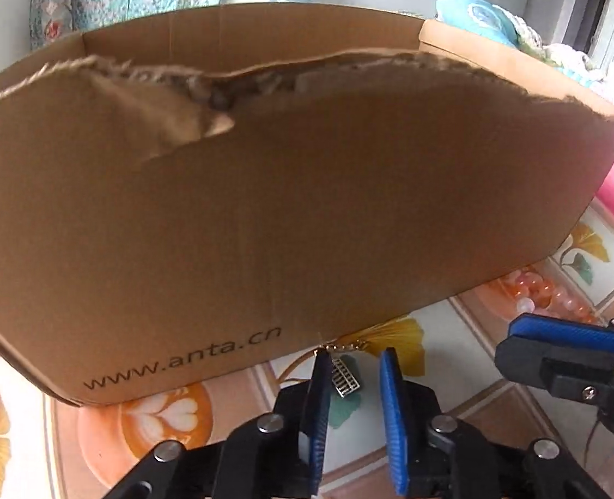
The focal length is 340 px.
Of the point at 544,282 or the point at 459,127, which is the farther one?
the point at 544,282

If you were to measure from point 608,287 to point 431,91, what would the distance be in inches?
8.67

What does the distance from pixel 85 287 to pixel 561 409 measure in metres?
0.189

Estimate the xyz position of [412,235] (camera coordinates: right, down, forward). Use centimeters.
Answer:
(3.3, -0.5, 10.3)

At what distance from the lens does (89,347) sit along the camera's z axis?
81mm

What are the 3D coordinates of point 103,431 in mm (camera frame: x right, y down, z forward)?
(-83, 67, 99)

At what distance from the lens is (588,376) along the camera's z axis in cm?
7.6

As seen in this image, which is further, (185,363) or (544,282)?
(544,282)

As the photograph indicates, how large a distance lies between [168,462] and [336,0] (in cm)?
240.4

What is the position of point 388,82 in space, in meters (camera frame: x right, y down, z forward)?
(0.015, -0.034, 0.060)

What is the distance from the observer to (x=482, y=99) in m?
0.070

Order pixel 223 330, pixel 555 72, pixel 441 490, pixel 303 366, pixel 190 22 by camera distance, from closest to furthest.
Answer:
pixel 441 490
pixel 223 330
pixel 303 366
pixel 555 72
pixel 190 22

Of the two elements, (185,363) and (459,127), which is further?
(185,363)

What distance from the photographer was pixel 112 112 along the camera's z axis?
0.045 meters

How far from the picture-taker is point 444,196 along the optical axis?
9.4 cm

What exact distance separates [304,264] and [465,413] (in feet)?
0.299

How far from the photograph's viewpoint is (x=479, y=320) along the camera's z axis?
0.486ft

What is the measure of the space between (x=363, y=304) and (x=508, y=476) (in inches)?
3.19

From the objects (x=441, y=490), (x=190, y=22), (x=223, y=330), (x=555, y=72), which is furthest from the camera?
(x=190, y=22)

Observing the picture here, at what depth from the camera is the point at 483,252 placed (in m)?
0.134

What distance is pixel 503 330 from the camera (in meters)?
0.144

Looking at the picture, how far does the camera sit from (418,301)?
14.3 centimetres

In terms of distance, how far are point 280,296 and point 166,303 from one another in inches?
1.35
